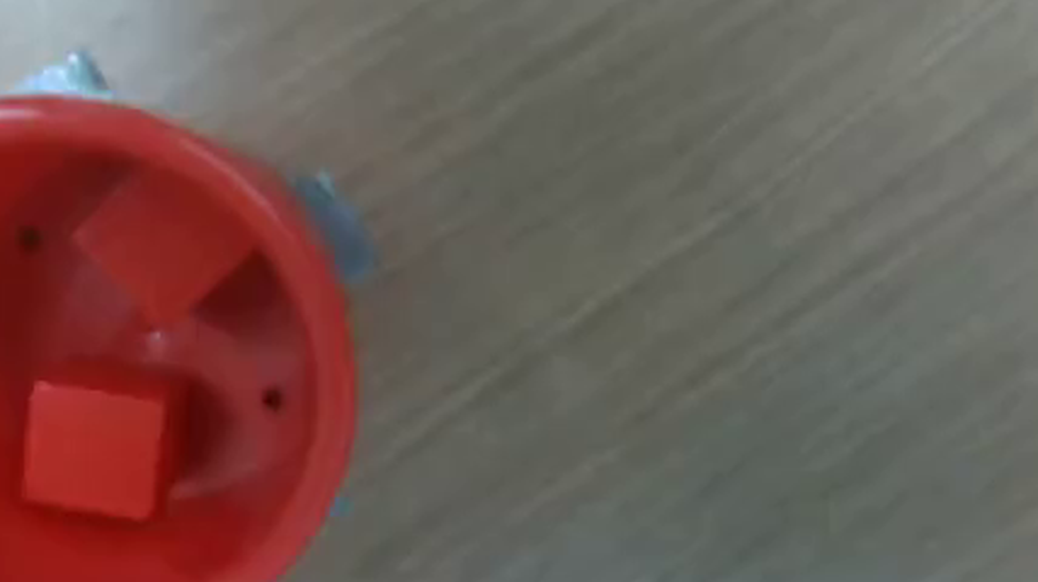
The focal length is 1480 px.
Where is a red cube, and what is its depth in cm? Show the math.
Pixel: (105, 420)
Endpoints: (27, 427), (178, 450)
Size in pixels = sqrt((178 - 27)^2 + (450 - 427)^2) = 153 px
Real size ≈ 2.9 cm
Distance = focal length * real size / size in pixels = 1480 * 2.9 / 153 = 28.1 cm
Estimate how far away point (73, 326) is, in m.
0.311
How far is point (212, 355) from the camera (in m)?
0.313
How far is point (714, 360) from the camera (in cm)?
32.2
